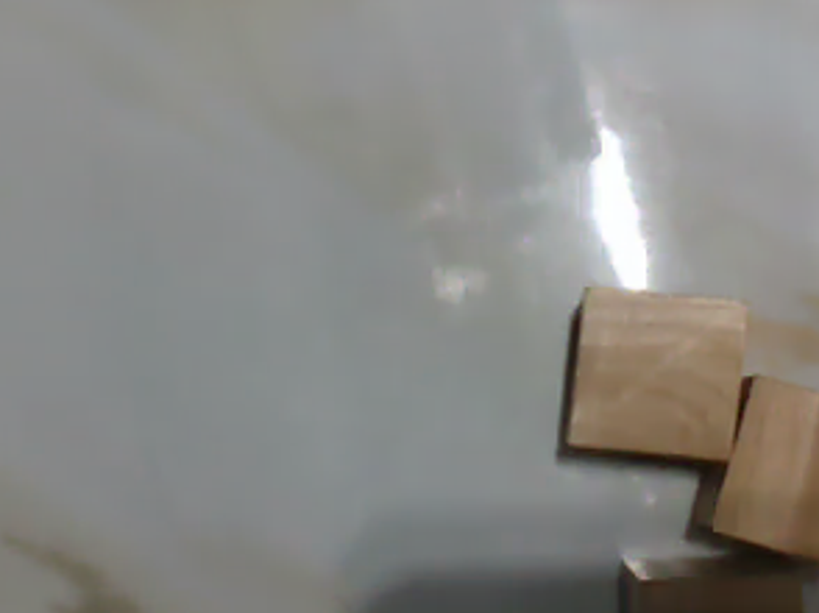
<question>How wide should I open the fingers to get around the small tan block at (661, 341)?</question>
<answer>27 mm</answer>
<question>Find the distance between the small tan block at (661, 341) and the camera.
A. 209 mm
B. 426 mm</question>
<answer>A</answer>
